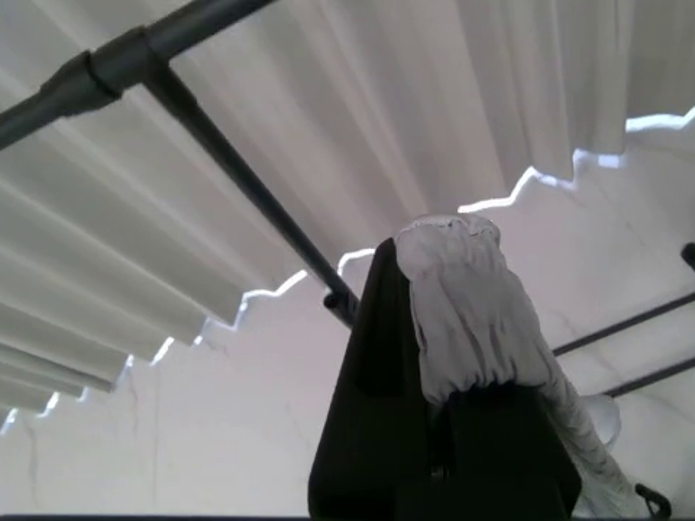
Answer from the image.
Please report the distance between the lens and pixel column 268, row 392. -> about 1487 millimeters
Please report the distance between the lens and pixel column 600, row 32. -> about 1084 millimeters
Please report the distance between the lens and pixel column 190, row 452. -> about 1494 millimeters
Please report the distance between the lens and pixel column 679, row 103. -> about 1323 millimeters
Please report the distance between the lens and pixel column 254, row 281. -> about 1597 millimeters
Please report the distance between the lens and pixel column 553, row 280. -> about 1290 millimeters
